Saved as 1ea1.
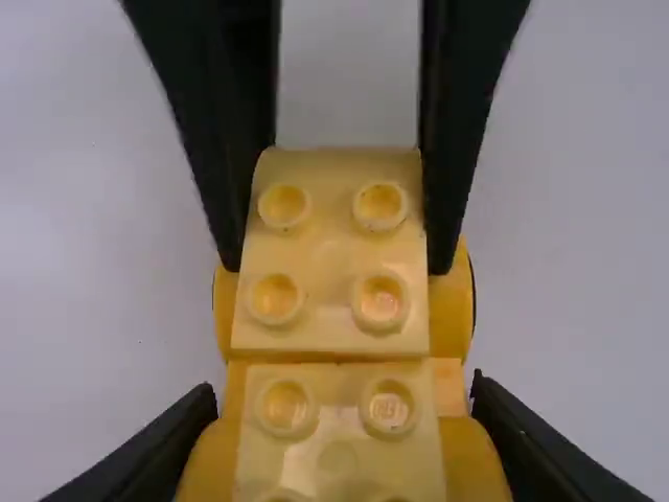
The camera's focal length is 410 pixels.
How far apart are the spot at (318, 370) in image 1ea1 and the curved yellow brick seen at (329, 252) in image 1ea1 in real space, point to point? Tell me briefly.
Around 2.0cm.

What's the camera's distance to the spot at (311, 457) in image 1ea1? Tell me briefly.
About 6.3cm from the camera.

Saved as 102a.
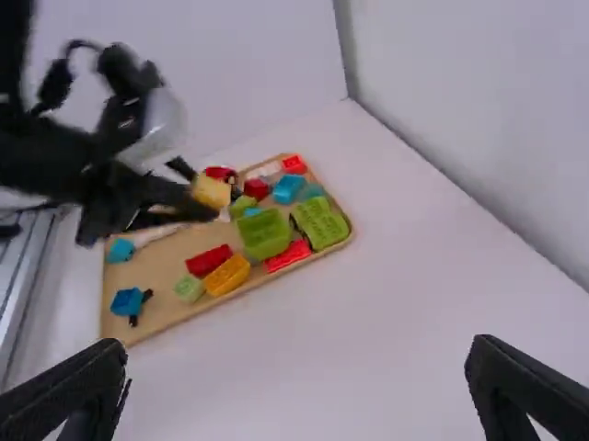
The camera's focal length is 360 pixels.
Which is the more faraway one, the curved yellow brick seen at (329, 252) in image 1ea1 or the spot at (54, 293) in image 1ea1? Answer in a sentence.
The more distant is the spot at (54, 293) in image 1ea1.

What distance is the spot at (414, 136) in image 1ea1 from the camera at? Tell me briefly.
About 15.1cm from the camera.

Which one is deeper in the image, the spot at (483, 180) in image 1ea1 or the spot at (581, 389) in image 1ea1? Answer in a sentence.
The spot at (483, 180) in image 1ea1 is the more distant one.

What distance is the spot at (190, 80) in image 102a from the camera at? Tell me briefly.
68.0cm, roughly.

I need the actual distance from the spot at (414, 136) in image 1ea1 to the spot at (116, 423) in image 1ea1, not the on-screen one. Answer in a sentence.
It's about 13.1cm.

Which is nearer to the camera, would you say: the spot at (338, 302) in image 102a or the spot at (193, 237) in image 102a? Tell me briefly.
Closer: the spot at (338, 302) in image 102a

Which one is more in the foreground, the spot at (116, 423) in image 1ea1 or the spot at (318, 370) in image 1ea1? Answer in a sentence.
The spot at (318, 370) in image 1ea1 is closest.

